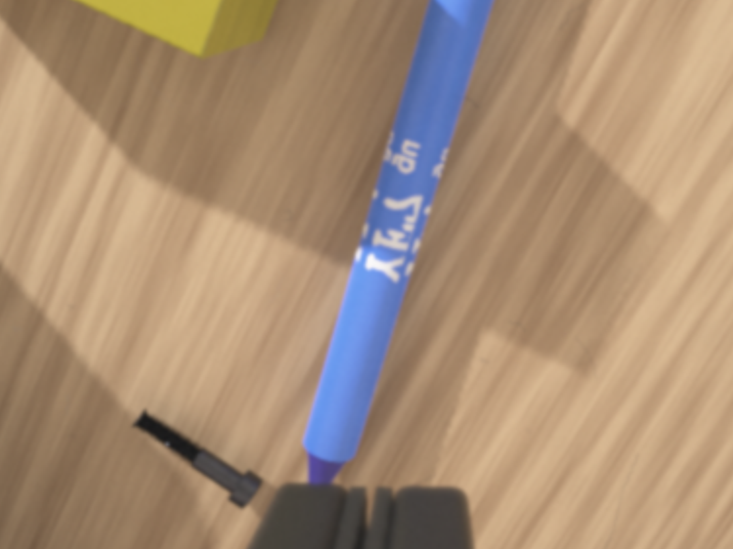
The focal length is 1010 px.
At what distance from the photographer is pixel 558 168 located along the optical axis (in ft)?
0.64

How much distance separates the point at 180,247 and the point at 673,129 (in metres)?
0.10

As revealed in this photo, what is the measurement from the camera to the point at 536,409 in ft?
0.69

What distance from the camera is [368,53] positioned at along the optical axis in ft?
0.63

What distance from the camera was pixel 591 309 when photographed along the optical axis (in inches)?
7.94

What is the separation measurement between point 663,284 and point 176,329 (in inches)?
3.96

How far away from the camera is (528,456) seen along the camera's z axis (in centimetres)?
21.3

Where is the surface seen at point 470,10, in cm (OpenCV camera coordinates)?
(1.8, -4.7, 17.7)

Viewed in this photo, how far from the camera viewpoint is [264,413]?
0.717 feet

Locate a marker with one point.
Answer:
(405, 186)

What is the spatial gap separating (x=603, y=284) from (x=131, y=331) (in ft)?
0.32

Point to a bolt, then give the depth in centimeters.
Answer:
(204, 462), 21.7 centimeters

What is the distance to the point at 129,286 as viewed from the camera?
0.21 meters

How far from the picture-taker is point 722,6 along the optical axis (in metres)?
0.18

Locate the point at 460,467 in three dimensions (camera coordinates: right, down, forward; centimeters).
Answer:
(2.0, 4.2, 21.6)
